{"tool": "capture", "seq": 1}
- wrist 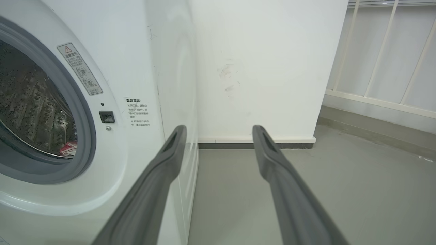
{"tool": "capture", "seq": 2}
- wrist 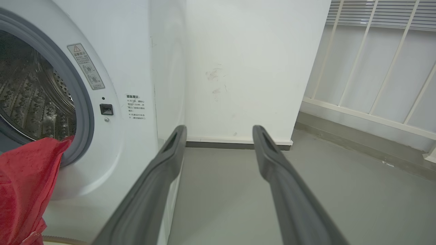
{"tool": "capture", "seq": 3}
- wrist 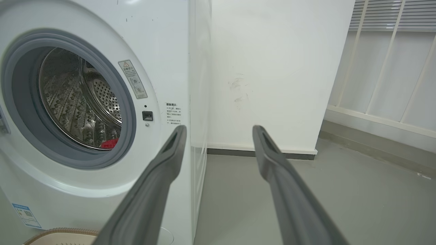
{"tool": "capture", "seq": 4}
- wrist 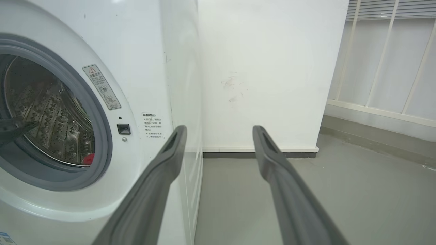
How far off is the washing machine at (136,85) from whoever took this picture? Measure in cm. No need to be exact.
27
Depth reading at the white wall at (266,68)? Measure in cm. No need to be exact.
86
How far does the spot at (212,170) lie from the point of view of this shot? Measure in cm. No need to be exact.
95
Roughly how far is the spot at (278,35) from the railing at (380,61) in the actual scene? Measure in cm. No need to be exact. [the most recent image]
97
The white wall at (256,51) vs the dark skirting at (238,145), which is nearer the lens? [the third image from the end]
white wall
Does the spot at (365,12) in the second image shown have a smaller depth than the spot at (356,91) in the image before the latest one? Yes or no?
Yes.
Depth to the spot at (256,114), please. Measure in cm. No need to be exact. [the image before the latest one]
101
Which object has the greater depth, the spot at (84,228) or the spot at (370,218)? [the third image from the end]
spot at (370,218)
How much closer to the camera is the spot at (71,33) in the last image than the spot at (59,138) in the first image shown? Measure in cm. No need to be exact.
34
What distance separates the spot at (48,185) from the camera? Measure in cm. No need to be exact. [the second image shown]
33
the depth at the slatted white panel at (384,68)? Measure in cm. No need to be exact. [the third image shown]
120
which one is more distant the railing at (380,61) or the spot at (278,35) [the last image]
railing at (380,61)
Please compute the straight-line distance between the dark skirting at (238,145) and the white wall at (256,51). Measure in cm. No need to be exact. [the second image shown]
56
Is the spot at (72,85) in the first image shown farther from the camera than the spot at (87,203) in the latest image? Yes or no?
No.
